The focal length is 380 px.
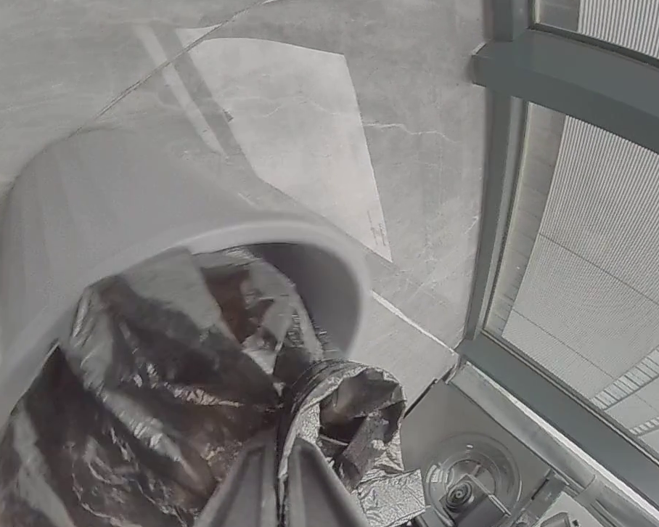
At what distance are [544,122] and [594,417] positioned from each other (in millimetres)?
1430

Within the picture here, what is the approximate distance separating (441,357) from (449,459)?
1.607ft

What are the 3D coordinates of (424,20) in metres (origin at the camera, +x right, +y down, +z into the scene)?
(0.151, -0.356, 0.494)

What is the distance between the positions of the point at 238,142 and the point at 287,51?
0.12 metres

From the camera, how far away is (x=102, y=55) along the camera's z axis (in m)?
0.25

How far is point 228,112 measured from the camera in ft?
1.20

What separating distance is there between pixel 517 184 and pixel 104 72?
1.02 m

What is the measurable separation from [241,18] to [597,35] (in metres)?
0.67

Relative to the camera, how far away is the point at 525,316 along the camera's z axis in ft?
4.83

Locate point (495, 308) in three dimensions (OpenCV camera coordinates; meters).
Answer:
(0.709, 0.195, 1.562)

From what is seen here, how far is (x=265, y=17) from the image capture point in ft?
1.09

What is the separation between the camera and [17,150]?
0.778 ft

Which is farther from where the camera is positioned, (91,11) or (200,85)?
(200,85)

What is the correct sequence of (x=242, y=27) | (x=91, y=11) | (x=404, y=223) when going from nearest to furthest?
1. (x=91, y=11)
2. (x=242, y=27)
3. (x=404, y=223)

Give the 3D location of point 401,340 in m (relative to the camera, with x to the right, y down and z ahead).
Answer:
(0.220, 0.230, 1.132)

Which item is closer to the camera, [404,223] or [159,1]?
[159,1]

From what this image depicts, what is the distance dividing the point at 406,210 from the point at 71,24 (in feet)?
2.06

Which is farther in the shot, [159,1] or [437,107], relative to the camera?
[437,107]

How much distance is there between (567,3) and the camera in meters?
0.56

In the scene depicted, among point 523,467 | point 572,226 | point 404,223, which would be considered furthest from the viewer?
point 523,467

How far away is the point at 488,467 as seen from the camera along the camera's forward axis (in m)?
1.58

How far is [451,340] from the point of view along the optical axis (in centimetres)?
164.9

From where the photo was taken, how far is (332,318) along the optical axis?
261mm
